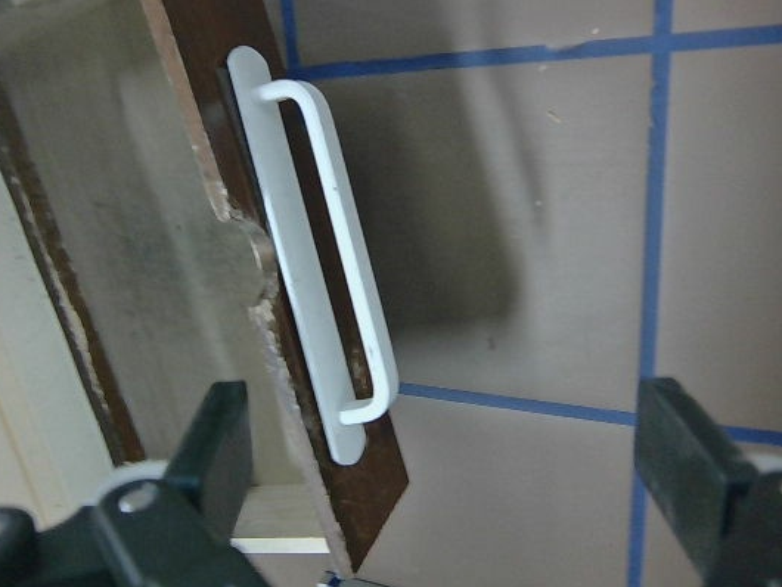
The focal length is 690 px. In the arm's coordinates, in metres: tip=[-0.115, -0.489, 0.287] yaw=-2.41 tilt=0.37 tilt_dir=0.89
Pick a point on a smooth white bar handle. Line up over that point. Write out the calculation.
Smooth white bar handle: at (343, 412)
Going straight down, the gripper lands at: (592, 178)
Error right in the image: about -0.088 m
Error up in the image: about -0.085 m
Image right, in the arm's axes = (cos(yaw), sin(yaw)) = (cos(-2.41), sin(-2.41)) = (-0.744, -0.668)
Image up, in the arm's axes = (-sin(yaw), cos(yaw)) = (0.668, -0.744)
Move = error right * image right + error up * image up = -0.088 * (-0.744, -0.668) + (-0.085) * (0.668, -0.744) = (0.009, 0.122) m
Goal = tip + move = (-0.115, -0.489) + (0.009, 0.122) = (-0.106, -0.367) m
Distance to move = sqrt(0.009^2 + 0.122^2) = 0.122 m
Lined up already (within 0.02 m)? 0.122 >= 0.02, so no
